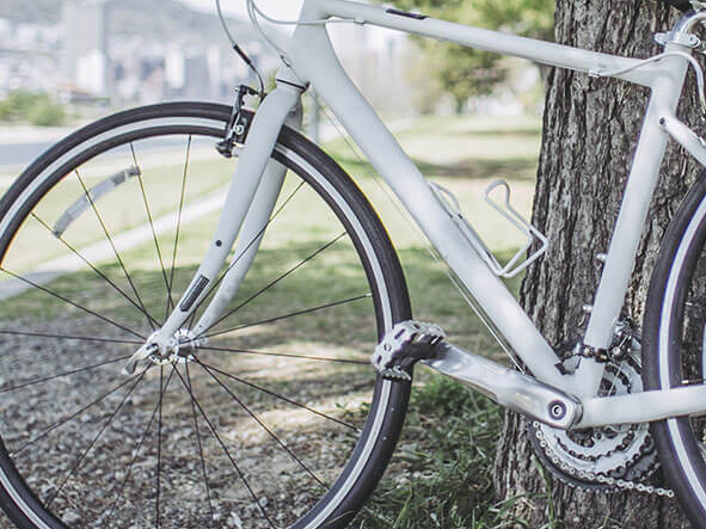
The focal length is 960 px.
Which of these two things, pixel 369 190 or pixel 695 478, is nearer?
pixel 695 478

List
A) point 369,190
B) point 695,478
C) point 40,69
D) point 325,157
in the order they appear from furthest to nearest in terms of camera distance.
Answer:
1. point 40,69
2. point 369,190
3. point 325,157
4. point 695,478

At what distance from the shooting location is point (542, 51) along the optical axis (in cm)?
155

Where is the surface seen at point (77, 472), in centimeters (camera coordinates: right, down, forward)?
(-66, 49, 258)

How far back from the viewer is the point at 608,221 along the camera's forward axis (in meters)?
1.81

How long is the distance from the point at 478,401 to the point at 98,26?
103 ft

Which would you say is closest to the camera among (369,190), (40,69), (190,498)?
(190,498)

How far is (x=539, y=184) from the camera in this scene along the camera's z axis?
193 centimetres

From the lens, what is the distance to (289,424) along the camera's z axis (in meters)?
2.83

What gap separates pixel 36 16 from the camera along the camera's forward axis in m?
75.9

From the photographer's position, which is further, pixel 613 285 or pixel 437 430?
pixel 437 430

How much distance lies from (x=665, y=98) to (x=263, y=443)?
1557 millimetres

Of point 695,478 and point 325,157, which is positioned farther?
point 325,157

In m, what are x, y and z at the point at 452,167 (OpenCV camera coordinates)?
(1.80, -1.74, 17.17)

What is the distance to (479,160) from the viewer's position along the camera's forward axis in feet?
62.2

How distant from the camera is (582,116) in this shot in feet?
5.97

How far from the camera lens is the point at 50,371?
3806 millimetres

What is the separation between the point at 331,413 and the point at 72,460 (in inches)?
27.5

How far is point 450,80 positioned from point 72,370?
2701 cm

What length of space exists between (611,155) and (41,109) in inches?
1264

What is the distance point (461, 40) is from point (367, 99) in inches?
8.8

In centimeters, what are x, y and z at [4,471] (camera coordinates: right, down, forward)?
(-65, 38, 201)

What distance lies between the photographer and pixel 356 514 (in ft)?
6.05
